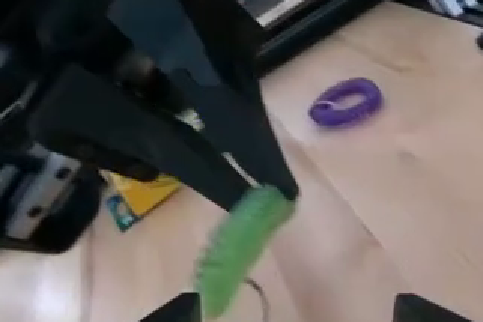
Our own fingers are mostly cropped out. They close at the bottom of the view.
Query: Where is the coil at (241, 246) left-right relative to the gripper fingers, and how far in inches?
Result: 0.6 inches to the left
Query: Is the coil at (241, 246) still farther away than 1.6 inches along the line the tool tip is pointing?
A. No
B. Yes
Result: A
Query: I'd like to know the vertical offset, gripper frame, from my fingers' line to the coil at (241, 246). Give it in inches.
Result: 0.4 inches up
